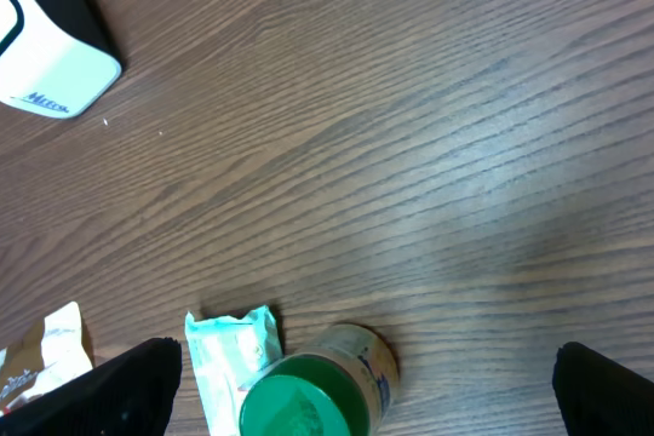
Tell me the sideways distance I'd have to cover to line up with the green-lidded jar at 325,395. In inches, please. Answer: left: 0.8 in
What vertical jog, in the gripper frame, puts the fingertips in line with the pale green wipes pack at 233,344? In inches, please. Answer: down: 4.8 in
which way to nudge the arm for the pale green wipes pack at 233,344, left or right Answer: left
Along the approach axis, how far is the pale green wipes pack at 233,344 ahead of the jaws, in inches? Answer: 5.4 in
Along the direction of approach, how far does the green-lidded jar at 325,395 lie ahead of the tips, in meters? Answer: 0.062 m
